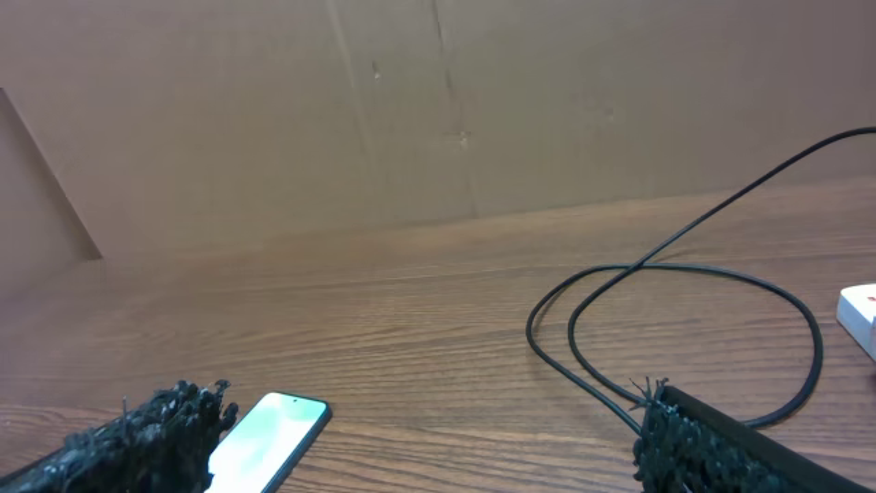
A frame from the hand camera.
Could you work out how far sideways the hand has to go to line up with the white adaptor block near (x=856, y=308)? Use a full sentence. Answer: The left-right offset of the white adaptor block near (x=856, y=308) with respect to the end effector is 28.4 centimetres right.
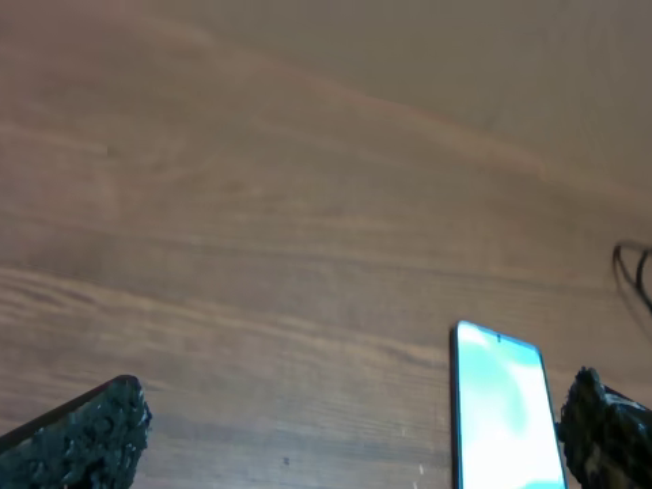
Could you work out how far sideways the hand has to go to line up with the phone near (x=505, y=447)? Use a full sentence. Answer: The left-right offset of the phone near (x=505, y=447) with respect to the end effector is 9.0 centimetres right.
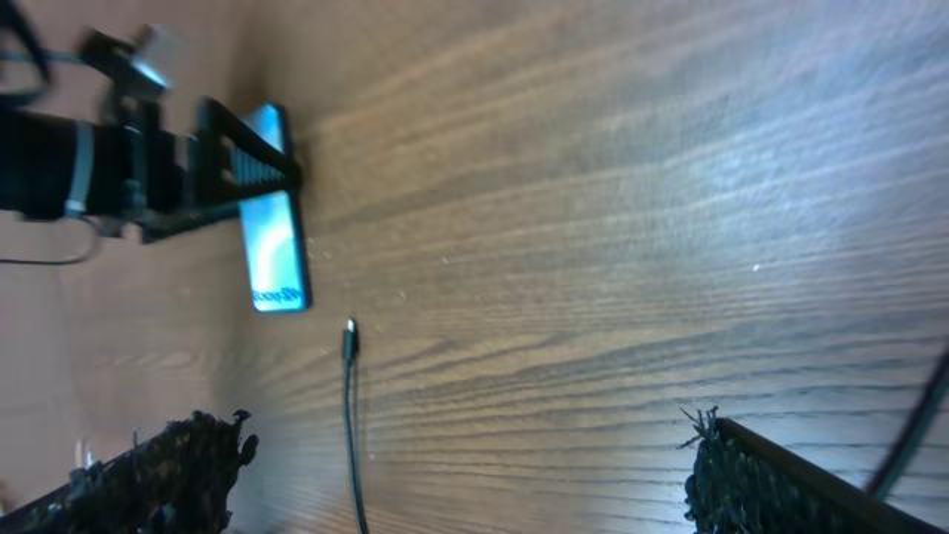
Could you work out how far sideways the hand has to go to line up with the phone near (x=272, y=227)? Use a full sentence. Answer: The left-right offset of the phone near (x=272, y=227) with respect to the end effector is 15.8 centimetres left.
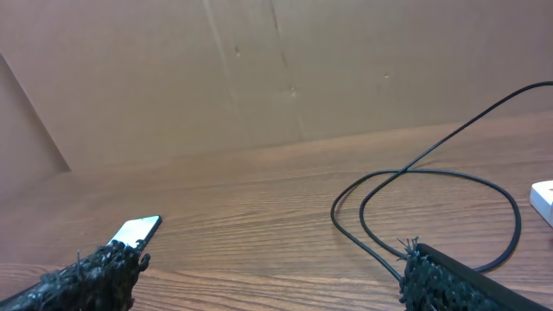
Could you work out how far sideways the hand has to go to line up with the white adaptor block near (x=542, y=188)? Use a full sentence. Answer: The left-right offset of the white adaptor block near (x=542, y=188) with respect to the end effector is 28.3 centimetres right.
